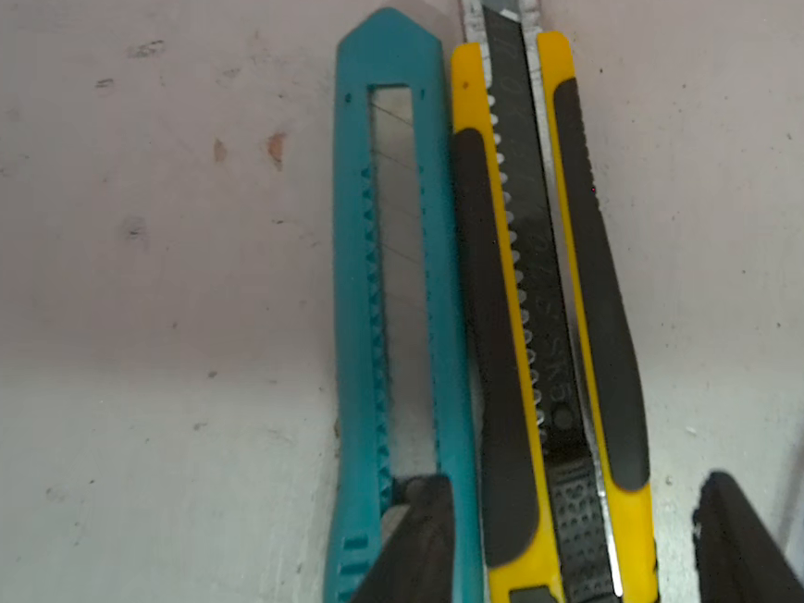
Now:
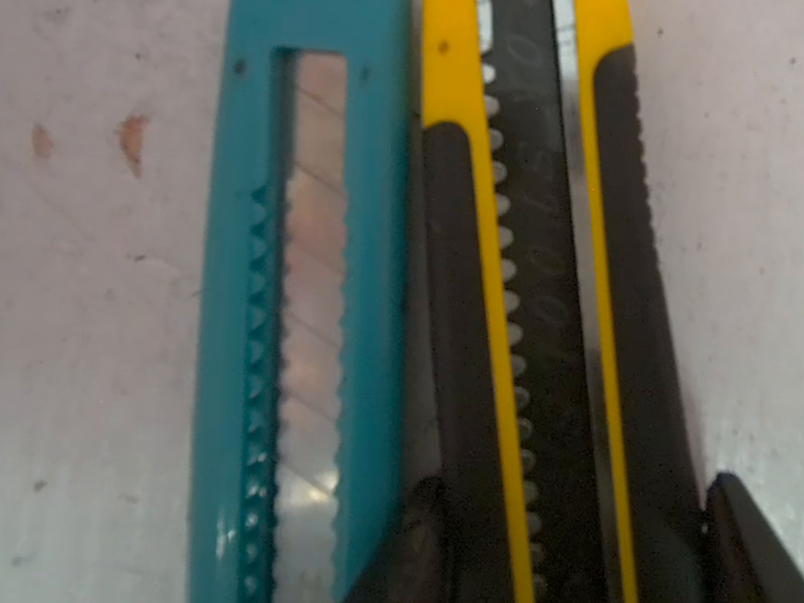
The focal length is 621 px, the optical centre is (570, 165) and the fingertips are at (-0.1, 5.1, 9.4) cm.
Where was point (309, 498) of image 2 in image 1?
[412, 368]
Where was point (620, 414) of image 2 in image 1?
[582, 302]
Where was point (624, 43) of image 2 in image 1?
[569, 79]
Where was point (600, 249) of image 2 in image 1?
[564, 202]
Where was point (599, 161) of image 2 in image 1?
[560, 150]
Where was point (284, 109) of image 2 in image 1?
[373, 122]
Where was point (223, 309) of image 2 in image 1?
[348, 244]
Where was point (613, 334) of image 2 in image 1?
[575, 252]
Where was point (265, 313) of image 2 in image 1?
[374, 244]
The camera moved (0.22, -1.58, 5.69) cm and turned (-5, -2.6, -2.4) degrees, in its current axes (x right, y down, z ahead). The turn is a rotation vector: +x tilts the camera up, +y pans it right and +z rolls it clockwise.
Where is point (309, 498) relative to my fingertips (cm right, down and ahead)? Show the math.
Match in image 1: (412, 368)
Lens distortion: small
Without the rotation = (412, 368) rotated by (5, 2.6, 2.4) degrees = (438, 302)
Disparity in y = 302 - 498 = -196 px
Pixels from centre = 302 - 165 = 137 px
Depth = (focal length · move down - pixels from centre · move ahead) / disparity = (621 · (-1.58) - 137 · 5.69) / (-196) = (-981.18 - 779.53) / (-196) = -1760.71 / (-196) = 9.0 cm
Right of the camera ≈ -3.8 cm
Down from the camera ≈ 4.5 cm
From the fingertips = (right, down, depth) - fingertips = (-3.8, 4.5, 9.0) - (-0.1, 5.1, 9.4) = (-3.7, -0.6, -0.4) cm
Would closing now pinch that exact spot? maybe
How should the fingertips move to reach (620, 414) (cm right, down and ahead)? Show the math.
Match in image 1: (582, 302)
Lens distortion: small
Without the rotation = (582, 302) rotated by (5, 2.6, 2.4) degrees = (605, 247)
Disparity in y = 247 - 414 = -167 px
Pixels from centre = 247 - 165 = 82 px
Depth = (focal length · move down - pixels from centre · move ahead) / disparity = (621 · (-1.58) - 82 · 5.69) / (-167) = (-981.18 - 466.58) / (-167) = -1447.76 / (-167) = 8.7 cm
Right of the camera ≈ 0.7 cm
Down from the camera ≈ 3.3 cm
From the fingertips = (right, down, depth) - fingertips = (0.7, 3.3, 8.7) - (-0.1, 5.1, 9.4) = (0.8, -1.8, -0.7) cm
Would closing now pinch that exact spot? no
